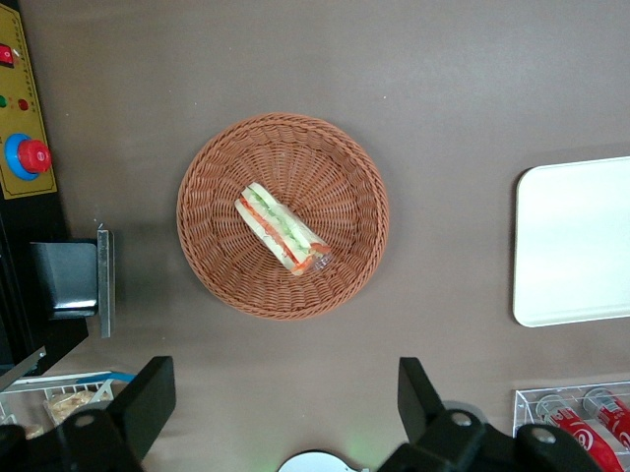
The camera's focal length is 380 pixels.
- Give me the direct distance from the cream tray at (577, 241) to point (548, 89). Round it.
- Approximately 9 inches.
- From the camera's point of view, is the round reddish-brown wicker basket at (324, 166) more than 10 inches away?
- Yes.
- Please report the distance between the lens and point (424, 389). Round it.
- Approximately 5 inches.
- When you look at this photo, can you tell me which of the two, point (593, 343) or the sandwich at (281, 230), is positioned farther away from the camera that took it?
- Point (593, 343).
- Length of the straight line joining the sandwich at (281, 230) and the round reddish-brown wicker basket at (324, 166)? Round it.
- Approximately 5 inches.
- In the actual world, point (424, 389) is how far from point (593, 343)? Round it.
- Approximately 28 inches.
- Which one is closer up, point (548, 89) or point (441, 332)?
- Point (548, 89).
